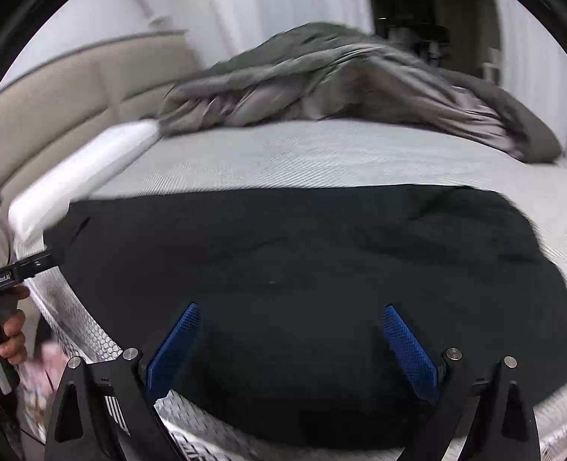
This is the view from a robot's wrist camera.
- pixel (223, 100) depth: 60.5 cm.
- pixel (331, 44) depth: 46.7 cm.
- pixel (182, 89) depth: 59.4 cm.
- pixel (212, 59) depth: 148.4 cm.
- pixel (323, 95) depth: 56.9 cm.
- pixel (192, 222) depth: 28.0 cm.
